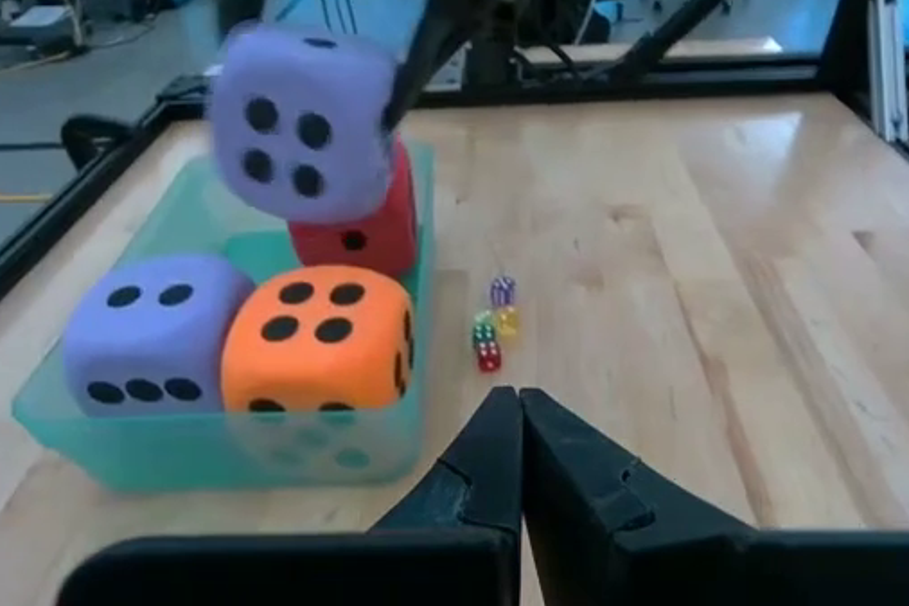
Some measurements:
Were the wrist camera rolled upside down about its lens axis, would the purple die at pixel column 157, row 337 show up to the right or left of the red die at pixel column 365, row 232?
Answer:
right
Pushing the red die at pixel column 365, row 232 away from the purple die at pixel column 157, row 337: right or left, camera view?
Answer:
right
Pushed sideways the long way to the frame's border, which border does the green tray at pixel column 52, row 418 hit, left or right?
Answer:
right
